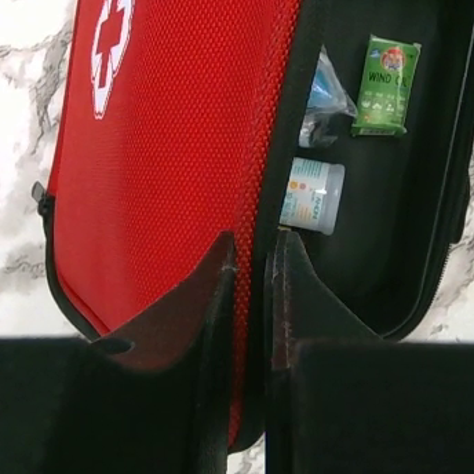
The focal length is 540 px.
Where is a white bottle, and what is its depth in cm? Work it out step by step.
Pixel: (313, 192)
Edge pixels: (306, 227), (320, 161)
Size in pixels = √((320 - 306)² + (227 - 161)²) = 67 px
Physical size ≈ 4.1 cm
Distance = focal length × physical size / size in pixels = 540 × 4.1 / 67 = 33.0 cm
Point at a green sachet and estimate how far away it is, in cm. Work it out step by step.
Pixel: (390, 64)
Edge pixels: (377, 134), (394, 42)
Size in pixels = √((394 - 377)² + (134 - 42)²) = 94 px
Physical size ≈ 6.1 cm
Distance = focal length × physical size / size in pixels = 540 × 6.1 / 94 = 35.0 cm
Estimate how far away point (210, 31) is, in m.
0.148
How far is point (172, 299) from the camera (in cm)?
9.6
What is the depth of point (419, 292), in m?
0.301
